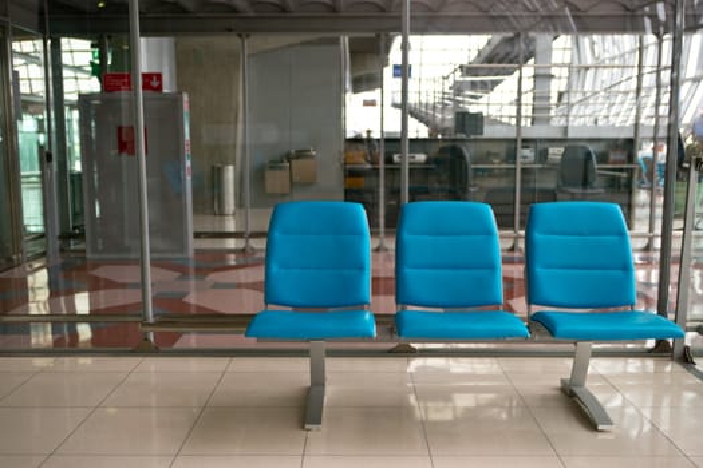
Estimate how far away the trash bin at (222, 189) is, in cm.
457.4
